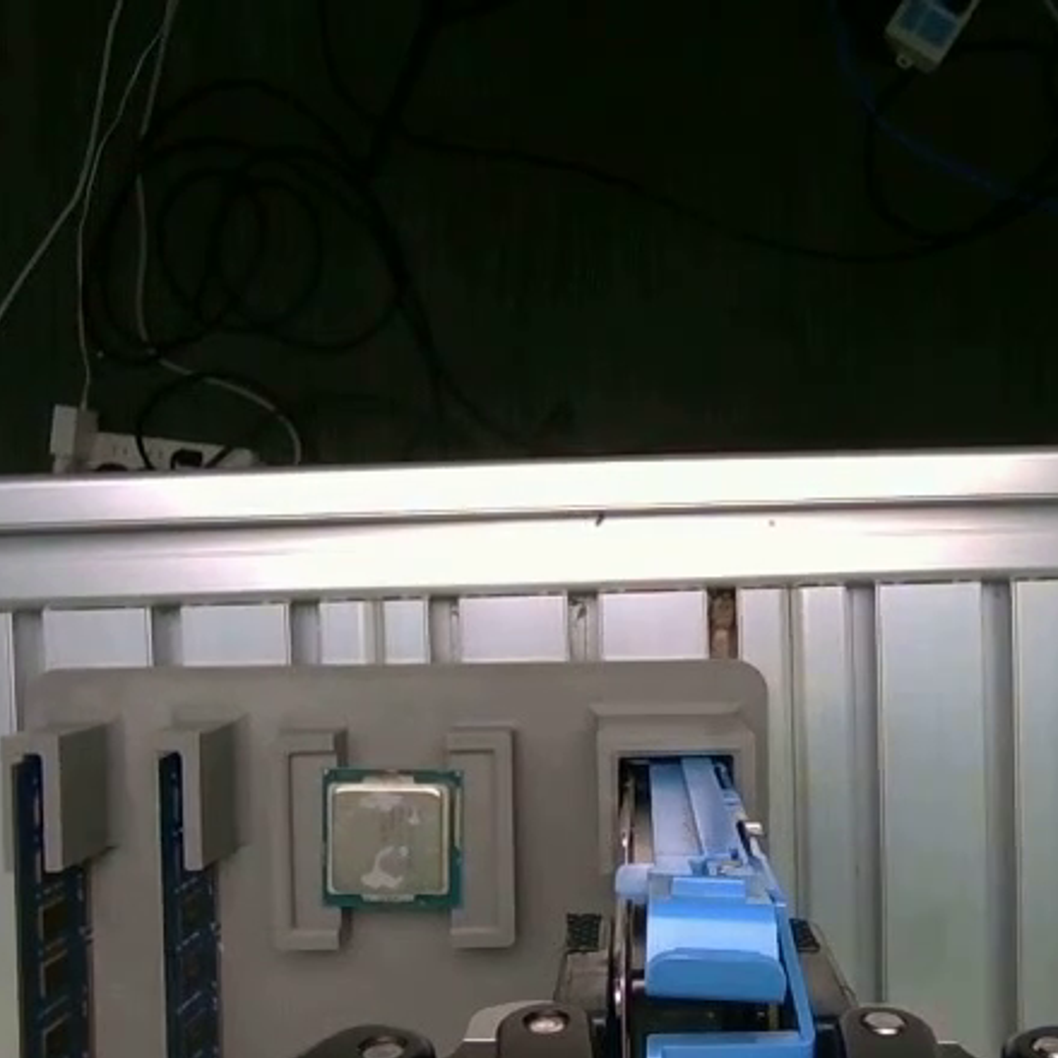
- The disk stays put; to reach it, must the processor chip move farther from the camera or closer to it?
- closer
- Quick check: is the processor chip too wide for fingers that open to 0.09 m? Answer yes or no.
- no
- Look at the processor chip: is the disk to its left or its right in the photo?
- right
